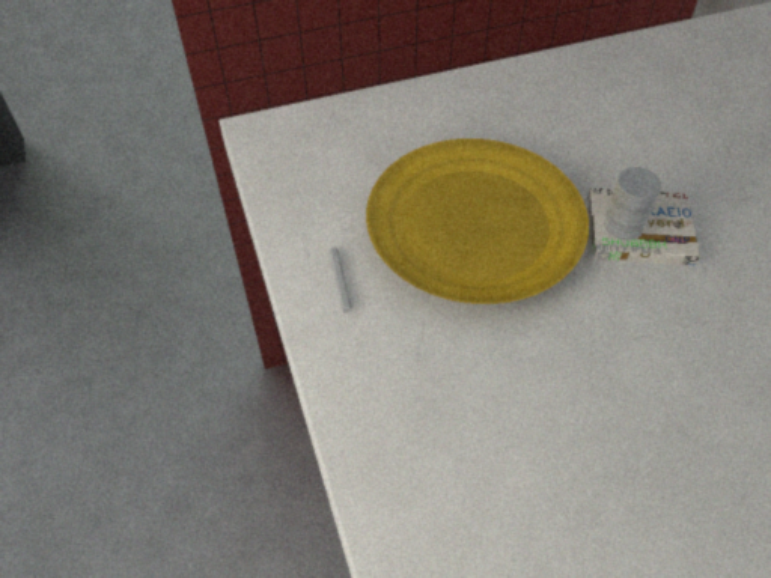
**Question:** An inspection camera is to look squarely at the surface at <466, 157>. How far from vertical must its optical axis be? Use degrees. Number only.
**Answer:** 21

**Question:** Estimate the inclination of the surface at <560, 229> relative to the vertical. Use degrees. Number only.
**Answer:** 69

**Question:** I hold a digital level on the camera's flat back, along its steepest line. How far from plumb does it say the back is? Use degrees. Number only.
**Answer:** 53

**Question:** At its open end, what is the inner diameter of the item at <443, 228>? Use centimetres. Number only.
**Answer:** 16.6

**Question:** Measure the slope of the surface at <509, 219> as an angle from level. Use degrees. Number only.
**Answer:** 0

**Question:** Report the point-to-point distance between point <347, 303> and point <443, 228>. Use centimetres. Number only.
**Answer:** 10.2

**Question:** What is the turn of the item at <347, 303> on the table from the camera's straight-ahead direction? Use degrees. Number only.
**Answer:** 12

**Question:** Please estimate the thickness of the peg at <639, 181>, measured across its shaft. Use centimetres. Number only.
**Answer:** 3.0

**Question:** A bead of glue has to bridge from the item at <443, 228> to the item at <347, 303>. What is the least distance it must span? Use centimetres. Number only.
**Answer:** 2.6

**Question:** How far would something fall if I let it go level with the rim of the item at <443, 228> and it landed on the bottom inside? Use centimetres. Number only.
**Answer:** 1.0

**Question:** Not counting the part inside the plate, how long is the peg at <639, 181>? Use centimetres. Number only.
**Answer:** 4.6

